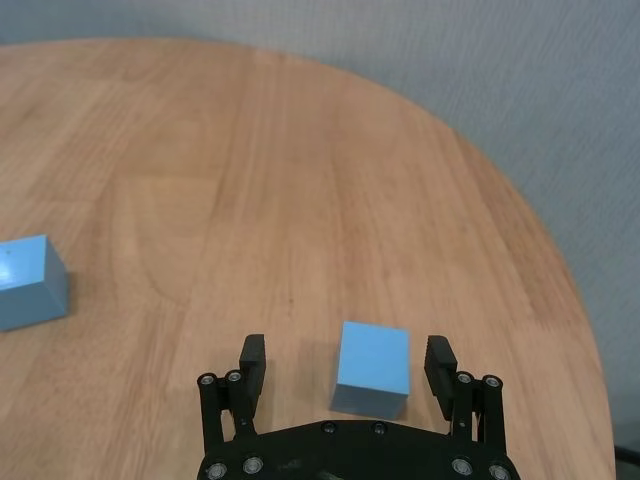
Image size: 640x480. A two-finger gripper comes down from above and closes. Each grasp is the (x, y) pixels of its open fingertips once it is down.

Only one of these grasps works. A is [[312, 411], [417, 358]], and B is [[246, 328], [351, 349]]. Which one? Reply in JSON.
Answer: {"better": "A", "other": "finger_hits_object"}

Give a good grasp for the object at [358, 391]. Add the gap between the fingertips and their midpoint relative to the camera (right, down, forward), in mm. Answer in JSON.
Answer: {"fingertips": [[309, 369], [421, 387]], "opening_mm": 53, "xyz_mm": [21, 64, 184]}

